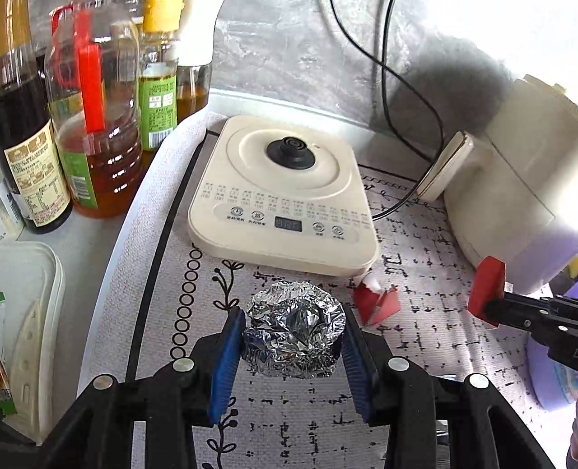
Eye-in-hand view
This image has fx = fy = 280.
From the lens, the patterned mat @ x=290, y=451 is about 5.6 inches away.
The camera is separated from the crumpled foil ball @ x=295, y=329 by 4.1 inches.
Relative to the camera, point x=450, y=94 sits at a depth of 12.6 inches.
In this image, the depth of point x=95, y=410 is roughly 1.9 inches.
